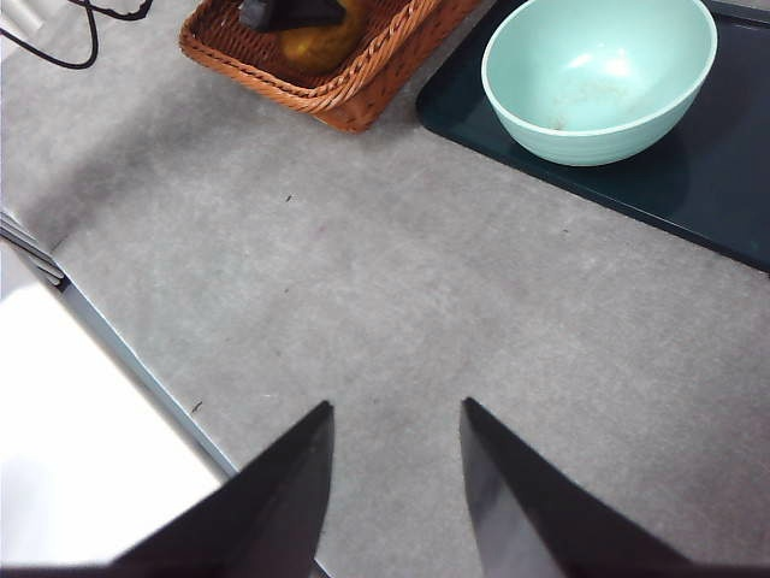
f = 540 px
[INFO] jaw tips to the teal bowl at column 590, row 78 forward along the approach axis: 27.2 centimeters
[INFO] jaw tips to the brownish oval fruit forward along the approach axis: 33.9 centimeters
[INFO] the brownish oval fruit horizontal offset from tool tip: Left by 6.0 centimeters
[INFO] sideways and up-down fingertip shift to the teal bowl: Right by 12.6 centimeters, then up by 7.0 centimeters
